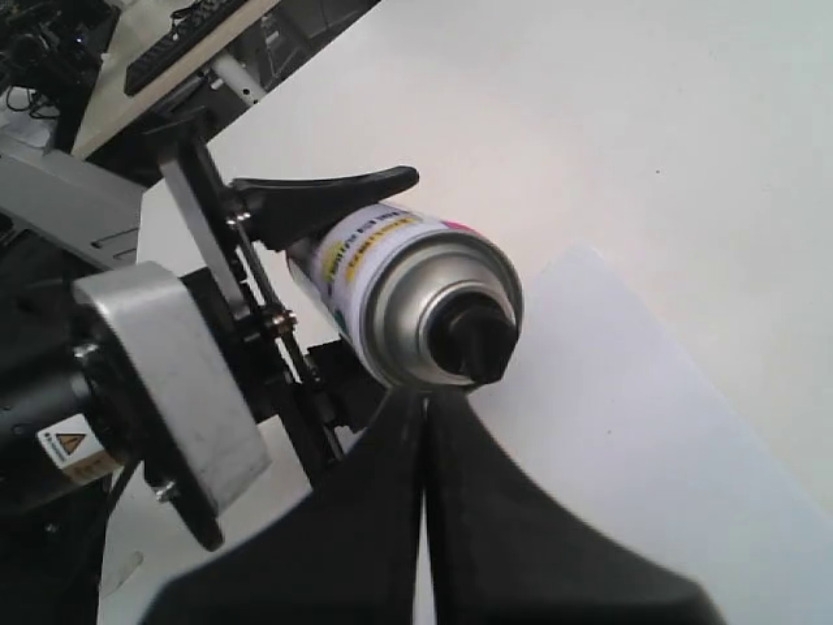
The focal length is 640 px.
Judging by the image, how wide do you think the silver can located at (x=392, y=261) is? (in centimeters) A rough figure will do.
6 cm
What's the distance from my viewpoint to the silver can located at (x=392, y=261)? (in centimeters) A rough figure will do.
21 cm
